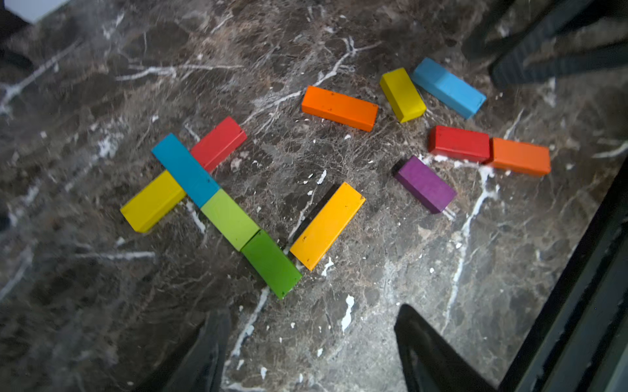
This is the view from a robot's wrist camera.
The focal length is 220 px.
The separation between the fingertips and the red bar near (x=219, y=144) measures 8.3 in.
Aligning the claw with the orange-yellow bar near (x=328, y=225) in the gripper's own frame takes 0.8 in to the right and 1.7 in down.
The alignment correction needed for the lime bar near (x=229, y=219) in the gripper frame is 3.2 in to the left and 1.6 in down.
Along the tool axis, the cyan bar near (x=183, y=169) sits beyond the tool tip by 6.5 in.
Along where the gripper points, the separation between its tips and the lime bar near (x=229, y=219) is 5.1 in.
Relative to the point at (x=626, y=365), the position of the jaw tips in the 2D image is higher.
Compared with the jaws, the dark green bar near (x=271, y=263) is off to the left.
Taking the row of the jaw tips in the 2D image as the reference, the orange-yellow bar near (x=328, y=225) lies above it.
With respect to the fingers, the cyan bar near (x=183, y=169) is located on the left.
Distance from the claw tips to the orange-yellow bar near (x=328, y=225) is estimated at 5.2 in.
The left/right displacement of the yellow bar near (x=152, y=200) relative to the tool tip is 6.5 in to the left.
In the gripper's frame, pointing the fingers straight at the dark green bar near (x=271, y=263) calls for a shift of 1.4 in to the left and 2.7 in down.
